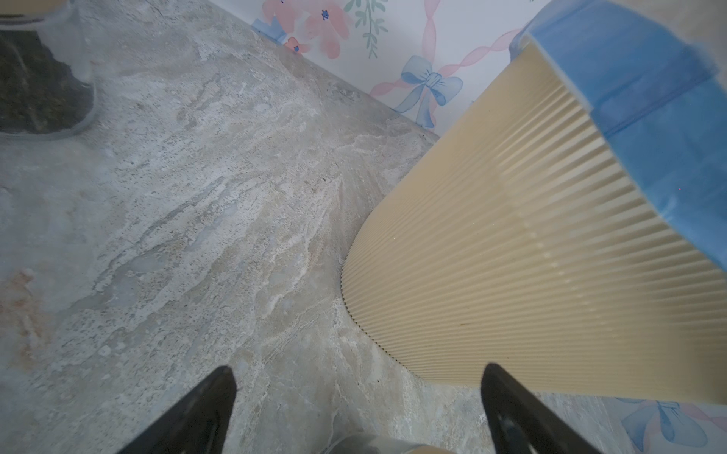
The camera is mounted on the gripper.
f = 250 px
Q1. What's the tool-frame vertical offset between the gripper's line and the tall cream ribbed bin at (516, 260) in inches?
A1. up: 0.5 inches

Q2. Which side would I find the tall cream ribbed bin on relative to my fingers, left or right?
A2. right

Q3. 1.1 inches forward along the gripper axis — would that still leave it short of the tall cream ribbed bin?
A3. yes

